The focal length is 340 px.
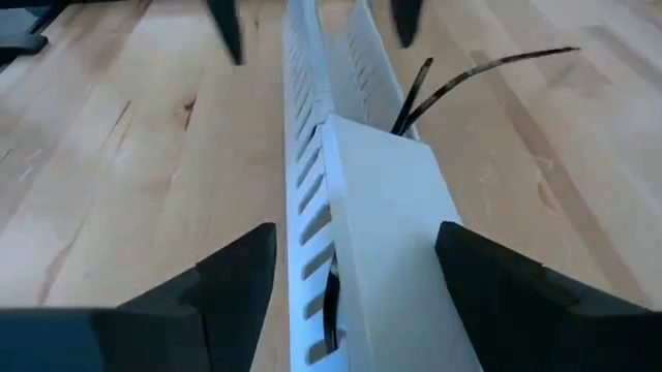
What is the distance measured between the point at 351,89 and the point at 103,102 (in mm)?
193

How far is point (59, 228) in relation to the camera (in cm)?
18.8

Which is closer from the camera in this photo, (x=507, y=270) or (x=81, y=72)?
(x=507, y=270)

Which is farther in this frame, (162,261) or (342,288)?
(162,261)

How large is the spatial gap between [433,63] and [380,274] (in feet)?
0.742

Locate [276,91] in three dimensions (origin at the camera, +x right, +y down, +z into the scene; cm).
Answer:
(-3.9, -7.3, 25.6)

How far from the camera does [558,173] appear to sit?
0.628 feet

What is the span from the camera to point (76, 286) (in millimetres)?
165

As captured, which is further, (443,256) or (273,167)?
(273,167)

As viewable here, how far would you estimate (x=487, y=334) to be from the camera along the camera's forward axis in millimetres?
82

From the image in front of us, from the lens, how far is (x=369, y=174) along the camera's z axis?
0.116 metres

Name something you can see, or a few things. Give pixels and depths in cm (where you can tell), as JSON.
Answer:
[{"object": "cables", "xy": [461, 76]}, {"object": "flat white cover", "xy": [388, 233], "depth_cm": 10.1}]

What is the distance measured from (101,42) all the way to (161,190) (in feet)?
0.729

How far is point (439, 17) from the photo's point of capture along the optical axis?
31.4 centimetres

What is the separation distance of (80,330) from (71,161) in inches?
9.36

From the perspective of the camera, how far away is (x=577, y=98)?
231mm

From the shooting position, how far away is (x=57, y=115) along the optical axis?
0.255m

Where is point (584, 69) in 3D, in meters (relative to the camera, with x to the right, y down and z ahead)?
(0.193, -0.088, 0.250)
